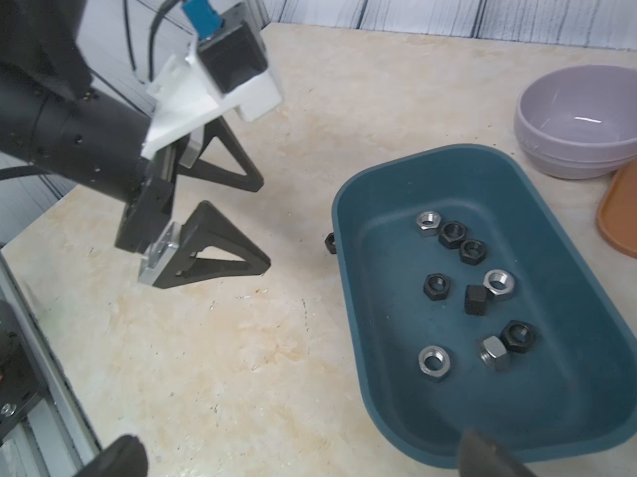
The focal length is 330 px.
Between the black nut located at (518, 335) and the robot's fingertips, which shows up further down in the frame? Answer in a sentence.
The robot's fingertips are further down in the frame.
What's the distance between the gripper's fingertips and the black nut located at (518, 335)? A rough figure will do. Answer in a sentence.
The gap is 0.24 m.
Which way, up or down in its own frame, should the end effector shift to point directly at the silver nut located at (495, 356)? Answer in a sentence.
You'd move down.
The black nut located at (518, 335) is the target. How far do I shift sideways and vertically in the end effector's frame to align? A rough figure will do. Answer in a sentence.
You'd move 0.17 m to the right and 0.09 m down.
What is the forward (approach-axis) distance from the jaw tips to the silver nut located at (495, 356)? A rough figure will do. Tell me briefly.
0.13 m ahead.
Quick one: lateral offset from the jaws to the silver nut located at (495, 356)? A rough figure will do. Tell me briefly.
Looks like 0.14 m to the right.
